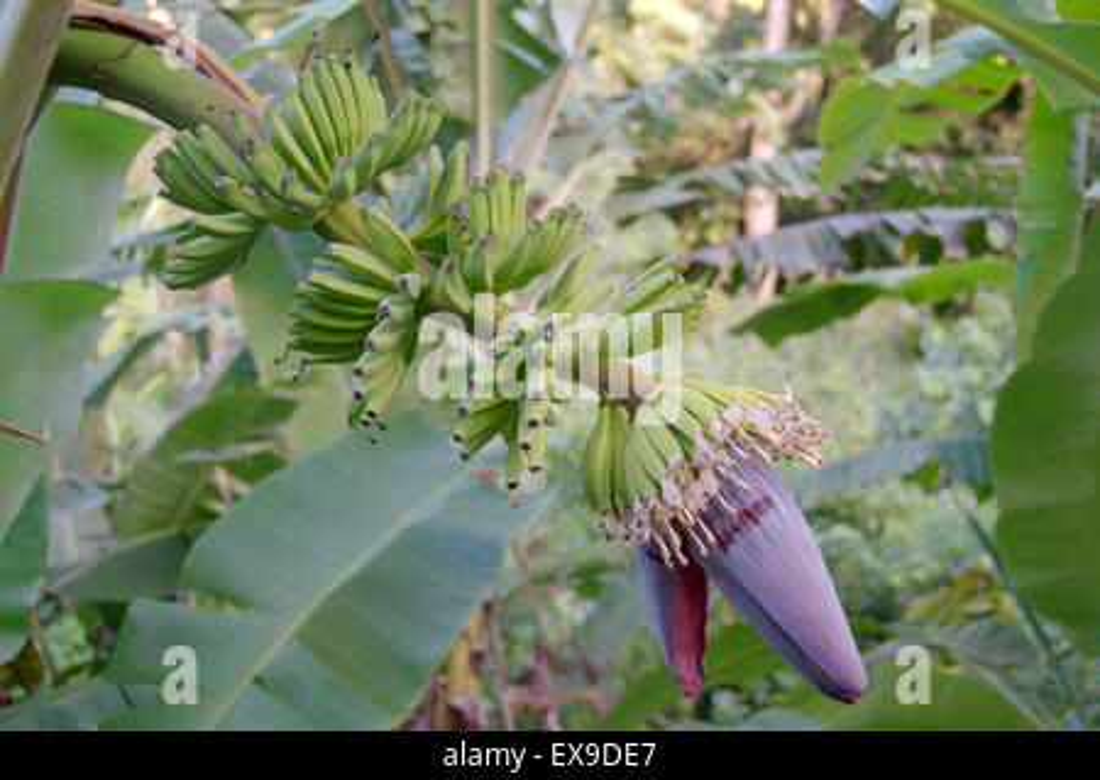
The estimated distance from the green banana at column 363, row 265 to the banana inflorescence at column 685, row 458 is 1.2 ft.
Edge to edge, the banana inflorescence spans 0.7 ft.
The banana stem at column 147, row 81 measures 0.2 ft across.
